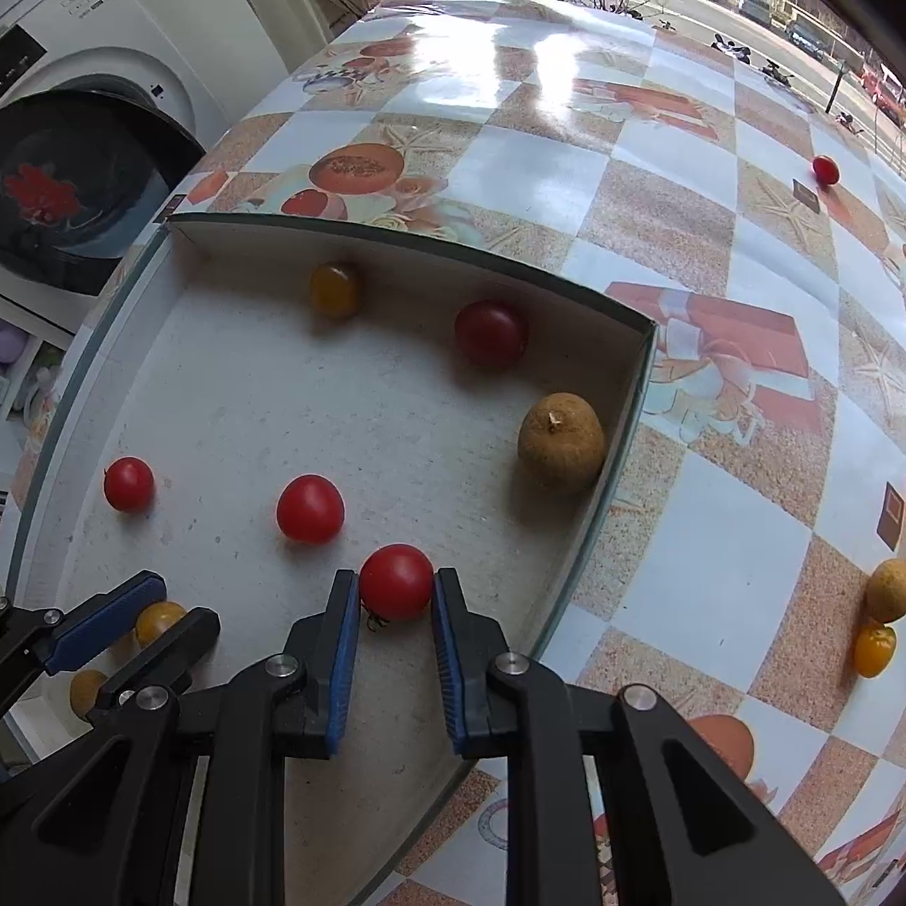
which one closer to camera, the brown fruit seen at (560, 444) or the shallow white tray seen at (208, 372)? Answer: When the brown fruit seen at (560, 444) and the shallow white tray seen at (208, 372) are compared by distance to the camera, the closer is the brown fruit.
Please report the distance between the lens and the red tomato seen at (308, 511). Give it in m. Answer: The distance between the lens and the red tomato seen at (308, 511) is 0.125 m.
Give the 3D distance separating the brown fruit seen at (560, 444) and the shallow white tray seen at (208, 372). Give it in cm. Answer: The estimated distance from the shallow white tray seen at (208, 372) to the brown fruit seen at (560, 444) is 14.4 cm.
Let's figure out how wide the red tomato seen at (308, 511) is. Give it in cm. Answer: The breadth of the red tomato seen at (308, 511) is about 2.1 cm.
